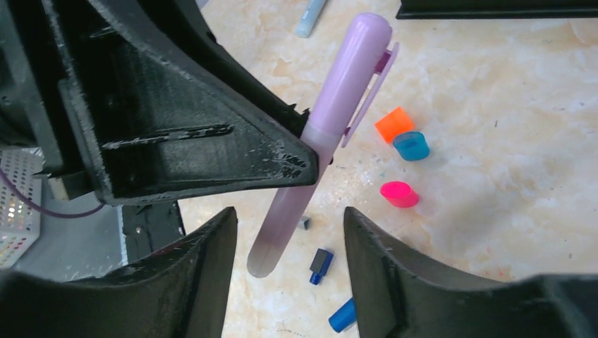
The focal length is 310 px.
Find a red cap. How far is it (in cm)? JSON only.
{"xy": [397, 191], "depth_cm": 25.4}
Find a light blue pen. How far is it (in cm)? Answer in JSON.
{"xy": [304, 27], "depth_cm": 42.1}
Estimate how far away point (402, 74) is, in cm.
32.5
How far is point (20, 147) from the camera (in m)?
0.150
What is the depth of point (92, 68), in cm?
10.7
